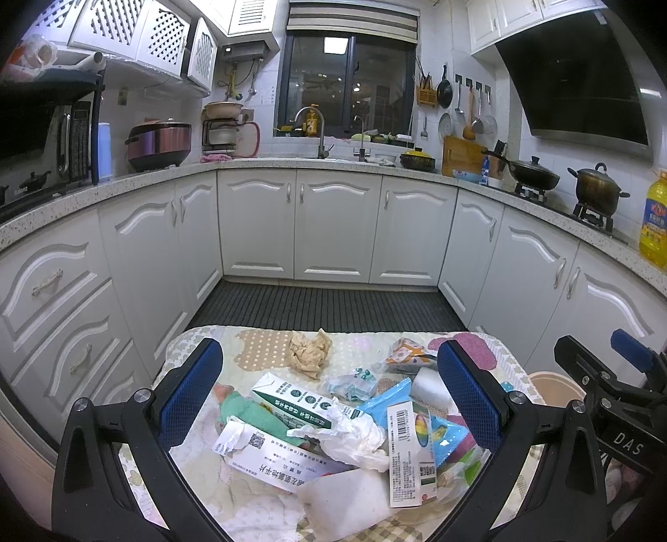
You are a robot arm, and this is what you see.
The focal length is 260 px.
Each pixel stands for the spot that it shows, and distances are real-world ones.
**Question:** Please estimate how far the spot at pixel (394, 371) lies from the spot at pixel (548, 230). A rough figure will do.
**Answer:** 79 cm.

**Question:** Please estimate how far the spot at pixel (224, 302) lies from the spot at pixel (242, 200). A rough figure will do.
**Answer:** 58 cm.

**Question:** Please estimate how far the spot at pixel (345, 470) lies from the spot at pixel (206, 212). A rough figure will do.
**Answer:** 131 cm.

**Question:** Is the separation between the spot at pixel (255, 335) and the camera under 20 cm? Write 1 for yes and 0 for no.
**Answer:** 0

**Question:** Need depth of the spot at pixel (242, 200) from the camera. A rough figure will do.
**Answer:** 134 cm.

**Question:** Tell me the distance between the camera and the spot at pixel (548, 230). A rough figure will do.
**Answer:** 65 cm.

